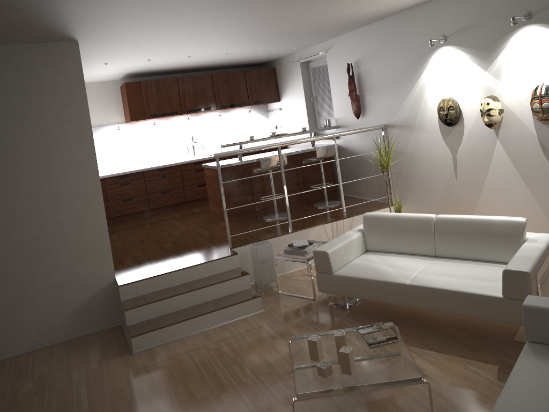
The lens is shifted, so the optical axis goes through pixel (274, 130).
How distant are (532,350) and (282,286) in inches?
112

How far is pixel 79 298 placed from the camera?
449 cm

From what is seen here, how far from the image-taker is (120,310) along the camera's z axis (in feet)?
15.2

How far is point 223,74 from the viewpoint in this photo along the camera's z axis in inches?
326

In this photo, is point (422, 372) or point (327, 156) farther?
point (327, 156)

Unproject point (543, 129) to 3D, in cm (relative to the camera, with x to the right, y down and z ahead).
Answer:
(235, -2, 409)

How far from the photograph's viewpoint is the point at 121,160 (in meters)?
8.13

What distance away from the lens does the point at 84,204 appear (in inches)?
178

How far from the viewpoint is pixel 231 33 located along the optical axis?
5296 mm

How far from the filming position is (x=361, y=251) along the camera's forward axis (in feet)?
14.8

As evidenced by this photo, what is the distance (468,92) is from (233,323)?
3.22 meters

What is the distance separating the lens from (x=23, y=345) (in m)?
4.28

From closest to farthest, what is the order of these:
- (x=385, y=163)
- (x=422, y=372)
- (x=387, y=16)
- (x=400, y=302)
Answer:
(x=422, y=372) < (x=400, y=302) < (x=385, y=163) < (x=387, y=16)

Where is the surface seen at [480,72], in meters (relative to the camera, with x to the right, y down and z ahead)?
(2.02, -0.57, 4.60)

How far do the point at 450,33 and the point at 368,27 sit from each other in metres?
1.40

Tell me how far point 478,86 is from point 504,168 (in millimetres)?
839

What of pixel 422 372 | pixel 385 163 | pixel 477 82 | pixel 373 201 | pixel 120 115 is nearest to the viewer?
pixel 422 372

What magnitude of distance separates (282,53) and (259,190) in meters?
2.42

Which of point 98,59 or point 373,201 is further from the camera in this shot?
point 373,201

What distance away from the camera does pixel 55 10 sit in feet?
11.1

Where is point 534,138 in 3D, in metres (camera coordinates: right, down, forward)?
(2.32, 0.07, 4.19)

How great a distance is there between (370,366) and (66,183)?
3173mm

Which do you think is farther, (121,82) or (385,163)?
(121,82)
